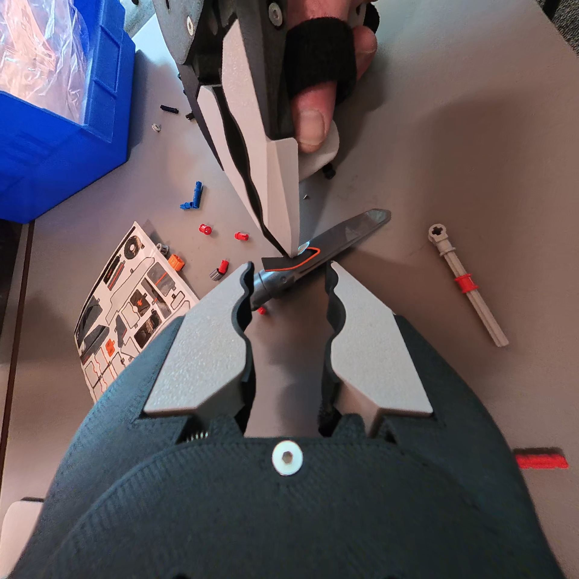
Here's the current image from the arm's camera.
Is it the red bush at (x=463, y=282) or the sticker sheet at (x=125, y=307) that's farther from the camera? sticker sheet
How far does the camera sit from the dark grey Lego panel at (x=347, y=235) (meters)? Number only. 0.146
Which of these two is further from the camera: the surface at (x=355, y=41), the surface at (x=168, y=252)? surface at (x=168, y=252)
How much deeper does the blue bin at (x=56, y=125) sit in the image than the surface at (x=495, y=21) (meters)? Number only. 0.092
Tell me how far into the scene the surface at (x=378, y=363) sits, measured from the camera. [meters] Number only. 0.074
